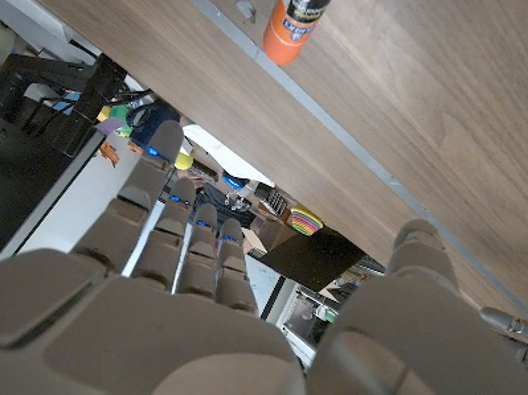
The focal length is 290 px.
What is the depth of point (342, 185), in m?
0.40
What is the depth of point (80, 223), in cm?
198.7
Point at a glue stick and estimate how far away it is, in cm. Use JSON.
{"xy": [299, 12], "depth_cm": 15.6}
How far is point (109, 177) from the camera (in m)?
2.05
